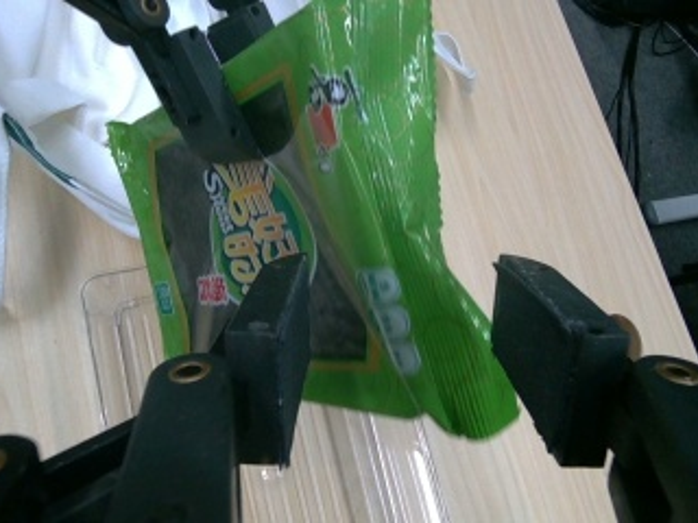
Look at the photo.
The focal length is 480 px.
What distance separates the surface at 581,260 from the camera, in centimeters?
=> 41.8 cm
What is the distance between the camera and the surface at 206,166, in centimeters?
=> 16.0 cm
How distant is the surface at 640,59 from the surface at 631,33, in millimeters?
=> 90 mm
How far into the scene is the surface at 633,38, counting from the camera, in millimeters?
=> 1424 mm
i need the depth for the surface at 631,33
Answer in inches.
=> 56.8 in
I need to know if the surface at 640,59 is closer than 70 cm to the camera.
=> No
